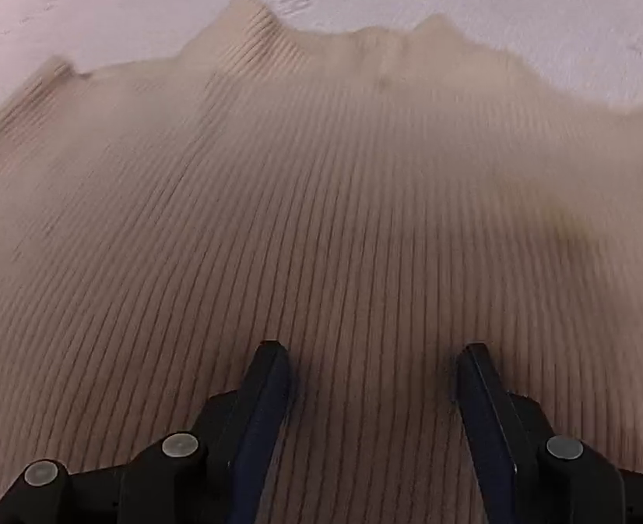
the surface at column 288, row 86 observed depth (cm)	18.7
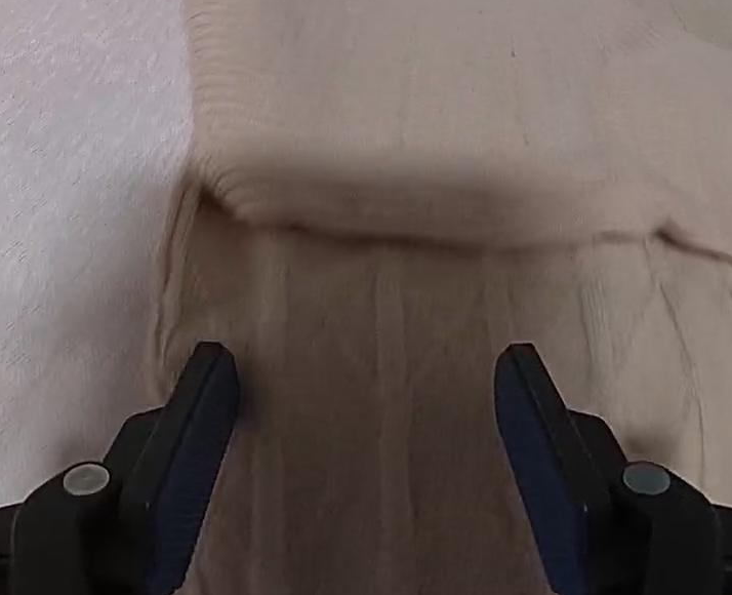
the surface at column 566, row 63 observed depth (cm)	17.9
